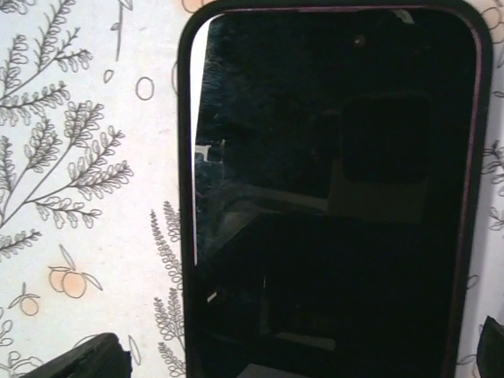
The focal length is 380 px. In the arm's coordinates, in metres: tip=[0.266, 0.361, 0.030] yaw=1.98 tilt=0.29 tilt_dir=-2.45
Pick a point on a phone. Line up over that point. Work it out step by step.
Phone: at (333, 222)
Where the gripper would land: (317, 319)
Offset right in the image ≈ 0.005 m
Offset up in the image ≈ 0.029 m
Image right, in the arm's axes = (cos(yaw), sin(yaw)) = (cos(1.98), sin(1.98)) = (-0.398, 0.917)
Image up, in the arm's axes = (-sin(yaw), cos(yaw)) = (-0.917, -0.398)
Move = offset right * image right + offset up * image up = 0.005 * (-0.398, 0.917) + 0.029 * (-0.917, -0.398) = (-0.029, -0.007) m
Goal = tip + move = (0.266, 0.361) + (-0.029, -0.007) = (0.237, 0.354) m
Length of the move = sqrt((-0.029)^2 + (-0.007)^2) = 0.030 m
Lined up before moving (within 0.02 m)? 0.030 >= 0.02, so no
